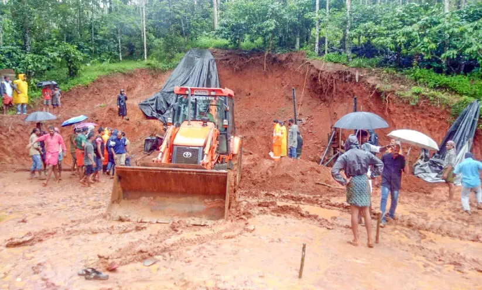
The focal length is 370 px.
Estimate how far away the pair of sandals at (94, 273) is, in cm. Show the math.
Endpoints: (77, 273), (107, 274)
Physical size: about 36.6 cm
Size in the image = sqrt((107 - 77)^2 + (274 - 273)^2) = 30 px
Distance from the camera = focal length * physical size / size in the image = 370 * 36.6 / 30 = 451.4 cm
